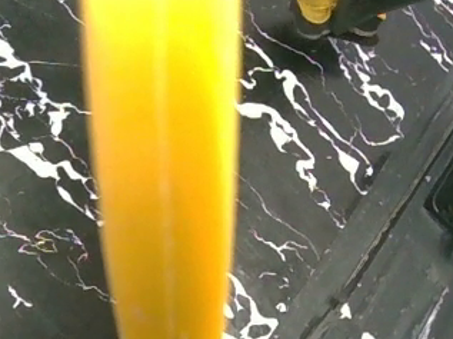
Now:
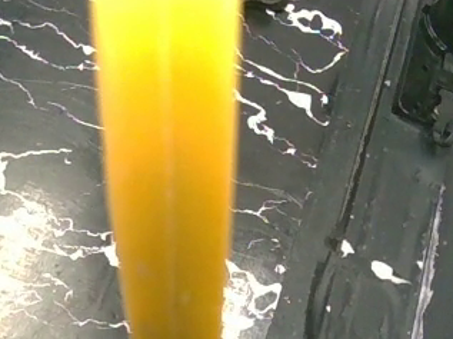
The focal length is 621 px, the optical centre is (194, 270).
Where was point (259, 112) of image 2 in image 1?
[309, 159]
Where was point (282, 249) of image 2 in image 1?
[289, 290]
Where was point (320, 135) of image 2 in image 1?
[355, 201]
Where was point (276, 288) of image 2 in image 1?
[272, 323]
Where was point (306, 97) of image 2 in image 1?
[354, 163]
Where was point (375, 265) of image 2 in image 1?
[365, 336]
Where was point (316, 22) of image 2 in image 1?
[384, 100]
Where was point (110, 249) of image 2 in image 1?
hidden
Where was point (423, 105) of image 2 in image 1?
out of view
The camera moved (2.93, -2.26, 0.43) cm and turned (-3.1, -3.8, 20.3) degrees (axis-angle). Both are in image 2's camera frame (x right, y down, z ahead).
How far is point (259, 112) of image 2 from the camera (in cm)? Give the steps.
Match in image 1: (309, 159)
Lens distortion: small
With the camera's turn undone = (309, 159) rotated by (3.1, 3.8, -20.3) degrees = (300, 82)
Parallax in x = 300 − 259 = 41 px
Pixels from centre = 300 − 194 = 106 px
Depth = (focal length × move right − pixels from centre × move ahead) / parallax = (621 × 2.93 − 106 × 0.43) / 41 = (1819.53 − 45.58) / 41 = 1773.95 / 41 = 43.3 cm
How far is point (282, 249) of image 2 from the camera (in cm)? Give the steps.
Match in image 1: (289, 290)
Lens distortion: small
With the camera's turn undone = (289, 290) rotated by (3.1, 3.8, -20.3) degrees = (326, 215)
Parallax in x = 326 − 282 = 44 px
Pixels from centre = 326 − 194 = 132 px
Depth = (focal length × move right − pixels from centre × move ahead) / parallax = (621 × 2.93 − 132 × 0.43) / 44 = (1819.53 − 56.76) / 44 = 1762.77 / 44 = 40.1 cm
